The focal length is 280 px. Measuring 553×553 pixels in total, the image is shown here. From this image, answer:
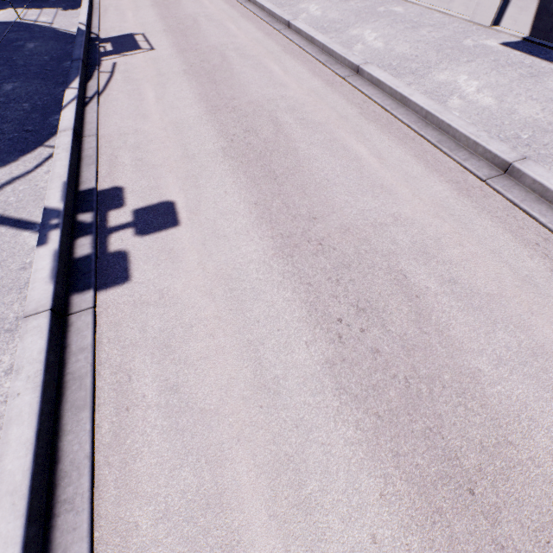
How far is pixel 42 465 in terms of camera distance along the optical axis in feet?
8.71

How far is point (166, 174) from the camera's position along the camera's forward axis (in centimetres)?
554

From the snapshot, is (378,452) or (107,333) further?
(107,333)

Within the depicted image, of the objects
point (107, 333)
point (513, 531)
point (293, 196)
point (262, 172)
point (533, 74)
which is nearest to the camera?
point (513, 531)

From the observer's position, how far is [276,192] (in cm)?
502

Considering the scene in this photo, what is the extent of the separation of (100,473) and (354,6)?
16512mm

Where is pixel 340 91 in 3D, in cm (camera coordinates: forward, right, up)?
(725, 169, 486)

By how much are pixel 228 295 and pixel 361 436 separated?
7.45 ft

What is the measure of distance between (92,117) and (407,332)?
870cm

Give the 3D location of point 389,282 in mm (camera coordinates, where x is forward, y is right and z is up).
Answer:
(3775, 1540, -88)

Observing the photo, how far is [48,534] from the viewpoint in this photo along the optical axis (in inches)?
95.1

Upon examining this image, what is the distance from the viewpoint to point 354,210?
463 cm

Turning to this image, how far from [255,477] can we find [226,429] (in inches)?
20.2

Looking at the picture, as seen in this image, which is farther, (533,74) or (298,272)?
(533,74)

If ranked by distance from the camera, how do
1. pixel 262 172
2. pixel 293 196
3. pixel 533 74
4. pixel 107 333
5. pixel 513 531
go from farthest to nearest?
pixel 533 74
pixel 262 172
pixel 293 196
pixel 107 333
pixel 513 531

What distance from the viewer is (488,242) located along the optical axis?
4.08 meters

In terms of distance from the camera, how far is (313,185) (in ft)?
16.7

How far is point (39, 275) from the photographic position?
151 inches

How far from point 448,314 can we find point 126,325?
414 cm

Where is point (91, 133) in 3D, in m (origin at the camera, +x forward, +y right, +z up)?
(6.57, -4.40, 3.40)

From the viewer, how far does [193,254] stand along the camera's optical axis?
4.28m

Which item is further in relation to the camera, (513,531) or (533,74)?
(533,74)

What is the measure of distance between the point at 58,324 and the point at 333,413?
11.7ft
